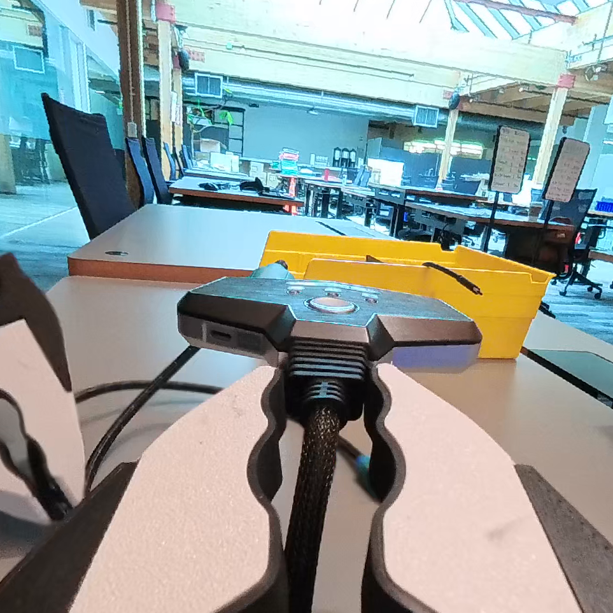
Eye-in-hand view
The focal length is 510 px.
10 centimetres — is point (56, 473) closer than that to the camera? No
Is point (194, 204) nearer the camera than point (112, 297), or is it the reverse? Point (112, 297)
Looking from the camera, how much further away is point (478, 224) than point (537, 558)? Roughly 352.9 centimetres
camera to point (610, 570) distance pls Roughly 6.6 centimetres
Range to point (167, 547)? Roughly 7.2 centimetres
